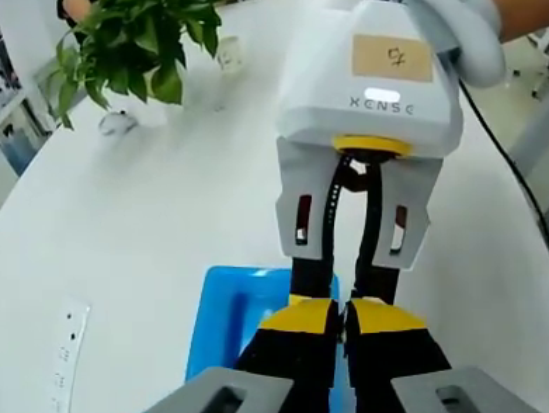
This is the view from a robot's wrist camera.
(1) What depth does the camera see the spot at (520,242) at, in cm? Answer in a sentence.
Solution: Its depth is about 24.7 centimeters.
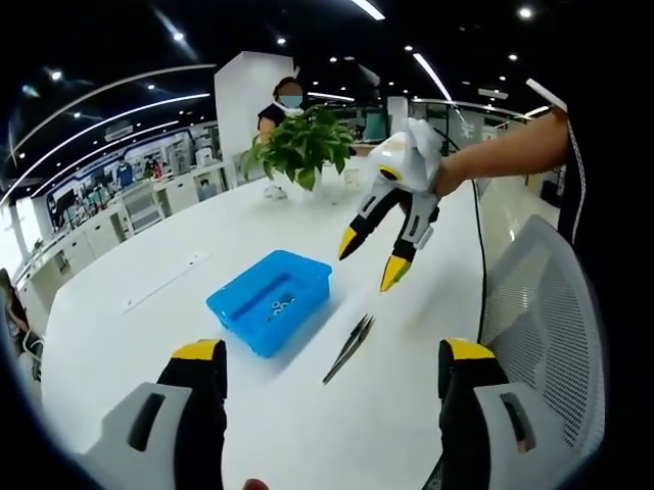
(2) What depth does the camera see the spot at (203,150) at, in cm? Answer in a sentence.
Solution: Its depth is about 286.8 centimeters.
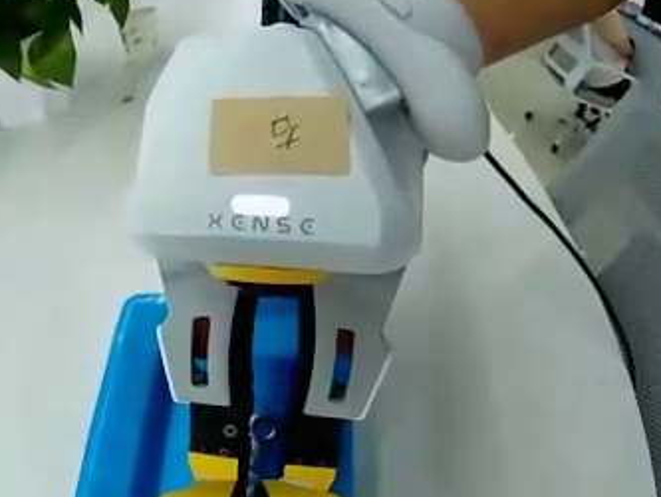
(3) What depth does the camera see the spot at (231,179) at, in cm? Answer in a sentence.
Solution: Its depth is about 7.3 centimeters.
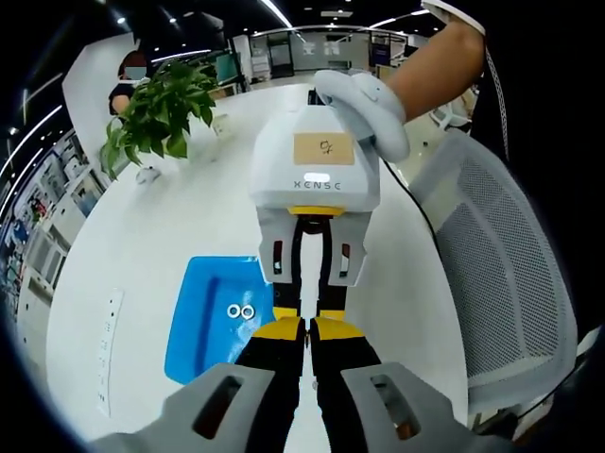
(4) What depth does the camera see the spot at (446,152) at, in cm? Answer in a sentence.
Solution: Its depth is about 27.8 centimeters.
